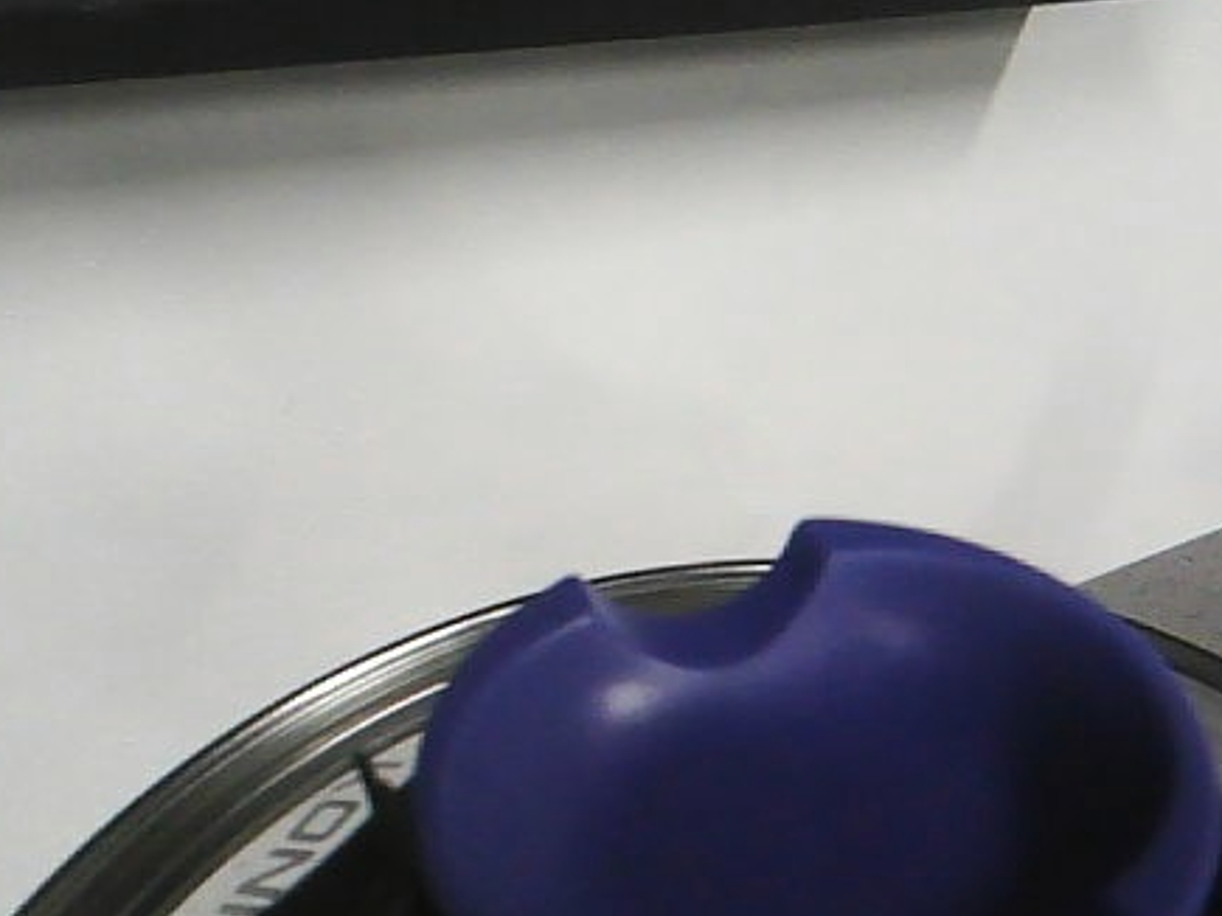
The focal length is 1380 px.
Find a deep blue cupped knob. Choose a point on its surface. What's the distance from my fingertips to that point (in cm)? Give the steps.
Where the fingertips would meet: at (811, 855), depth ~ 11.6 cm
Deep blue cupped knob: at (849, 838), depth ~ 10.0 cm
Ahead = object depth - fingertip depth = 10.0 - 11.6 = -1.6 cm
Right of the fingertips ~ 0.3 cm
Down from the fingertips ~ -0.6 cm
Total distance = sqrt(ahead**2 + right**2 + down**2) = sqrt((-1.6)**2 + 0.3**2 + (-0.6)**2) = 1.7 cm
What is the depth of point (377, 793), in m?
0.10
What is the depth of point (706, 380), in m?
0.47
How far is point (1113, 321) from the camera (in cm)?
59.4
